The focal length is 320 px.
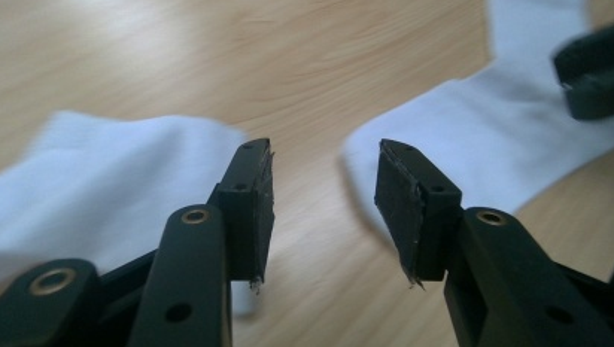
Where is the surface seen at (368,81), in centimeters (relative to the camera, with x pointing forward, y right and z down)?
(20.9, 4.0, -5.9)

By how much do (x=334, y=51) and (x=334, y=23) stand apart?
30mm

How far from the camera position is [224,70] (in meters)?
0.206

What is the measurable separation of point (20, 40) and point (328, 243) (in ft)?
0.782

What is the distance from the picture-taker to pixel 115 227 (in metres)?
0.135

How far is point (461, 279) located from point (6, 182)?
192 mm

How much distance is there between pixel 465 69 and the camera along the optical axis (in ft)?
0.718

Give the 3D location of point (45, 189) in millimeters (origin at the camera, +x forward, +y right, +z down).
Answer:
(149, -122, 8)

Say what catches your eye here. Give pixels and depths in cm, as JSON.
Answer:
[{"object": "white sock", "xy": [115, 174], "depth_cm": 13.7}]

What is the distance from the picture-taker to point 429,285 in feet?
0.489

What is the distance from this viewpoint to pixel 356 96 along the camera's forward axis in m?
0.202

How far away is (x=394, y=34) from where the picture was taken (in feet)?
0.760

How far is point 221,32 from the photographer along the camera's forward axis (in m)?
0.224

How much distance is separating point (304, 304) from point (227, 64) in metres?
0.154

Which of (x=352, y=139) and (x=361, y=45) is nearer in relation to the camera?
(x=352, y=139)

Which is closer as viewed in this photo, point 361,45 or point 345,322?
point 345,322

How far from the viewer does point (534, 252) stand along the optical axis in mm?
62

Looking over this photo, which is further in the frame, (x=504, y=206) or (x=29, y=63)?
(x=29, y=63)
